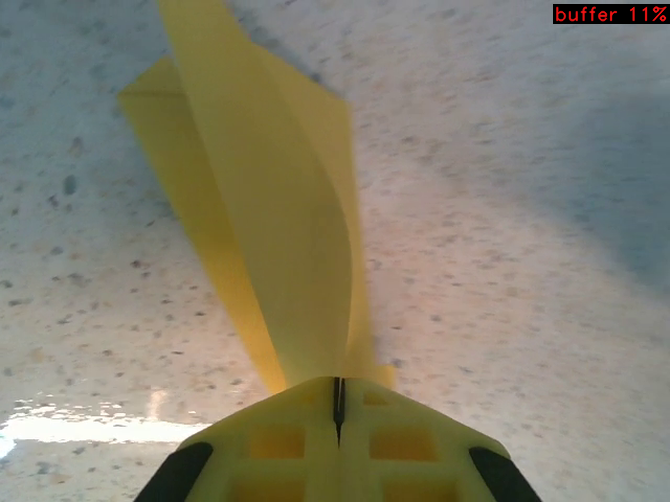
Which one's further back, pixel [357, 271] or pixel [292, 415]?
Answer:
pixel [357, 271]
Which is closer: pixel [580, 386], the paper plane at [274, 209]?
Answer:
the paper plane at [274, 209]
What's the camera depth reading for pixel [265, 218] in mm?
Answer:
137 millimeters
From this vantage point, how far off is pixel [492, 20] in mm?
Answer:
166 millimeters
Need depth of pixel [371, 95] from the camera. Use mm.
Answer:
151 millimeters
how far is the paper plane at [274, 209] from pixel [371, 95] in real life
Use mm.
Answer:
57 millimeters
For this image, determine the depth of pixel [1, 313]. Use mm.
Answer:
117 millimeters
